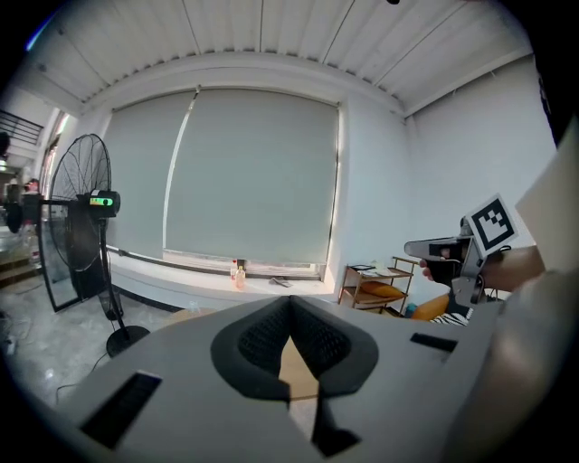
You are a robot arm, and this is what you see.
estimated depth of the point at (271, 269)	1.66 meters
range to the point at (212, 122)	1.30 meters
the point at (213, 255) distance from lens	1.40 meters
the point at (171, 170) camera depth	1.27 meters
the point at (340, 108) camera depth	1.50 meters
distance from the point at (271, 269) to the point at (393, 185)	1.88 meters
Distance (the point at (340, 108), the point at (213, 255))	2.53 meters
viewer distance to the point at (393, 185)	1.48 meters
